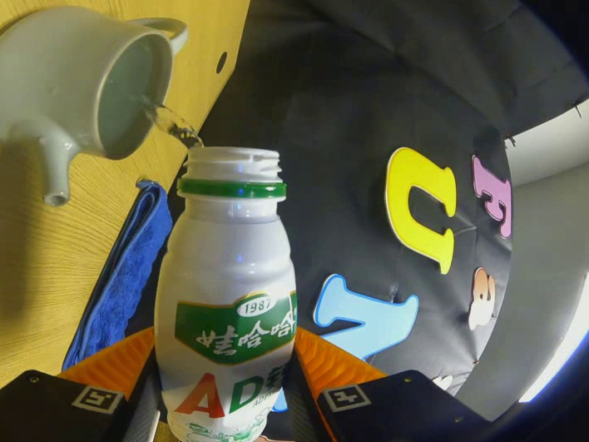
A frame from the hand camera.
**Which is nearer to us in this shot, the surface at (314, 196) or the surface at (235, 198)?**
surface at (235, 198)

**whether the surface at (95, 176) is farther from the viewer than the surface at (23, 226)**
Yes

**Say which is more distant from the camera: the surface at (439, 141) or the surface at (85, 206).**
surface at (439, 141)

